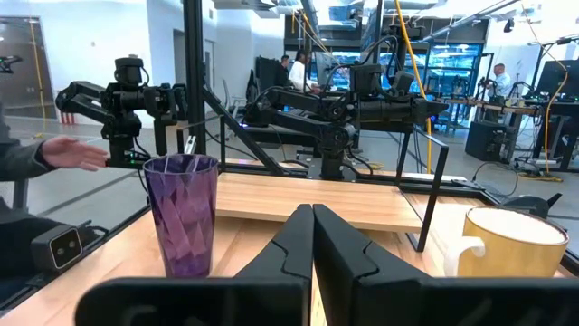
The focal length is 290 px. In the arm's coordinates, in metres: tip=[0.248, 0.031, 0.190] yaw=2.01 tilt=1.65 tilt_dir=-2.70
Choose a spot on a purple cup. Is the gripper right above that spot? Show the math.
Purple cup: pixel (181, 215)
Spot straight below the gripper: below the picture
Error right in the picture ~ -0.130 m
Error up in the picture ~ 0.216 m
Picture right, in the arm's axes = (cos(yaw), sin(yaw)) = (cos(2.01), sin(2.01)) = (-0.425, 0.905)
Picture up, in the arm's axes = (-sin(yaw), cos(yaw)) = (-0.905, -0.425)
Move = error right * picture right + error up * picture up = -0.130 * (-0.425, 0.905) + 0.216 * (-0.905, -0.425) = (-0.140, -0.209) m
Goal = tip + move = (0.248, 0.031) + (-0.140, -0.209) = (0.108, -0.178) m
Length of the move = sqrt((-0.140)**2 + (-0.209)**2) = 0.252 m
Lined up (within 0.02 m)? 0.252 >= 0.02, so no
